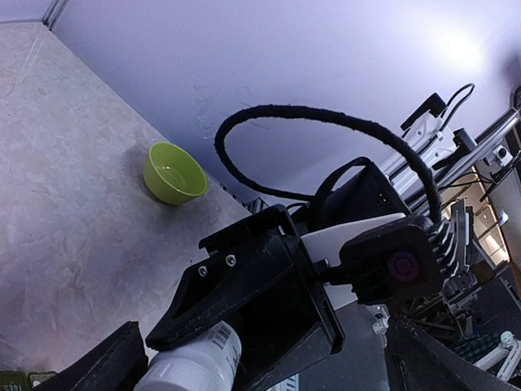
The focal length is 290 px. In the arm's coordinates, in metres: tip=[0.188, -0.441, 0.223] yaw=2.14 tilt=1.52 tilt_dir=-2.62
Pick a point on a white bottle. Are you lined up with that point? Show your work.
White bottle: at (201, 366)
Going straight down, the gripper lands at: (232, 355)
Offset right in the image ≈ -0.016 m
Offset up in the image ≈ -0.012 m
Image right, in the arm's axes = (cos(yaw), sin(yaw)) = (cos(2.14), sin(2.14)) = (-0.539, 0.842)
Image up, in the arm's axes = (-sin(yaw), cos(yaw)) = (-0.842, -0.539)
Move = offset right * image right + offset up * image up = -0.016 * (-0.539, 0.842) + (-0.012) * (-0.842, -0.539) = (0.019, -0.007) m
New position = tip + move = (0.188, -0.441) + (0.019, -0.007) = (0.207, -0.448) m
Distance to move = sqrt(0.019^2 + (-0.007)^2) = 0.02025 m
Lined up (within 0.02 m)? 0.02025 >= 0.02, so no
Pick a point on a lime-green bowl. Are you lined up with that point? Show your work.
Lime-green bowl: at (171, 164)
Going straight down, the gripper lands at: (232, 355)
Offset right in the image ≈ -0.043 m
Offset up in the image ≈ 0.385 m
Image right, in the arm's axes = (cos(yaw), sin(yaw)) = (cos(2.14), sin(2.14)) = (-0.539, 0.842)
Image up, in the arm's axes = (-sin(yaw), cos(yaw)) = (-0.842, -0.539)
Move = offset right * image right + offset up * image up = -0.043 * (-0.539, 0.842) + 0.385 * (-0.842, -0.539) = (-0.301, -0.244) m
New position = tip + move = (0.188, -0.441) + (-0.301, -0.244) = (-0.113, -0.685) m
Distance to move = sqrt((-0.301)^2 + (-0.244)^2) = 0.387 m
Lined up (within 0.02 m)? 0.387 >= 0.02, so no
